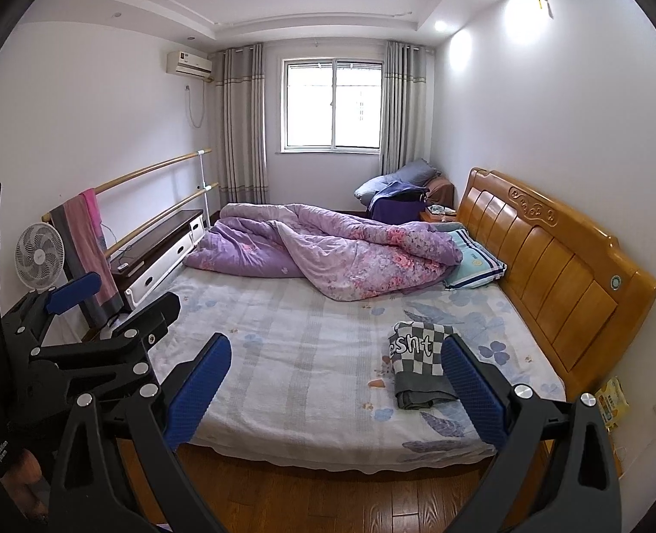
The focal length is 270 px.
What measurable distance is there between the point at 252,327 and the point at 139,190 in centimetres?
210.7

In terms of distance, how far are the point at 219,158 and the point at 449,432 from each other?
156.75 inches

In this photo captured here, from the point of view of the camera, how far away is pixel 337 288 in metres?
1.32

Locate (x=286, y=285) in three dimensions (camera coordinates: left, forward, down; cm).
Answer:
(22.4, 141.0, 10.2)

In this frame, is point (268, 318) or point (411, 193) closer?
point (268, 318)

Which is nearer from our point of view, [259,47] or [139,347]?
[139,347]

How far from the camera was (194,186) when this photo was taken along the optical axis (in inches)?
122.91

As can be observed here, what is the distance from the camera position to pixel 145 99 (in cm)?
183.2

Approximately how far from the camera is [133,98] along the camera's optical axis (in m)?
1.66

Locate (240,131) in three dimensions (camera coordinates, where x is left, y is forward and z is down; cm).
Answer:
(123.0, 322.7, -188.3)

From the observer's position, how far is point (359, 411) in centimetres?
78.2

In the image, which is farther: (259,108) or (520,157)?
(259,108)

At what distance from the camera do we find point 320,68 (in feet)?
9.66

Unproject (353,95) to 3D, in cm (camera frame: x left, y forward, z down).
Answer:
(-33.9, 310.5, -236.1)

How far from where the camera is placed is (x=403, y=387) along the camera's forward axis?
795 mm

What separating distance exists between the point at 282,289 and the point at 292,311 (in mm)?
190

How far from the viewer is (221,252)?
60.72 inches

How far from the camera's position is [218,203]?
145.50 inches

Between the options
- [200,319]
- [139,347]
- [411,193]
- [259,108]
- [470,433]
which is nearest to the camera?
[139,347]

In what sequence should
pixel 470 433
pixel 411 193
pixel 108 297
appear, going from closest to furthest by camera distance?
pixel 470 433, pixel 108 297, pixel 411 193

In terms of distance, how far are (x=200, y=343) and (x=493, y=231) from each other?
1.80 meters

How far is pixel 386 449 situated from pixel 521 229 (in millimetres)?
1311

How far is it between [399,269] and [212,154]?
333.1 cm
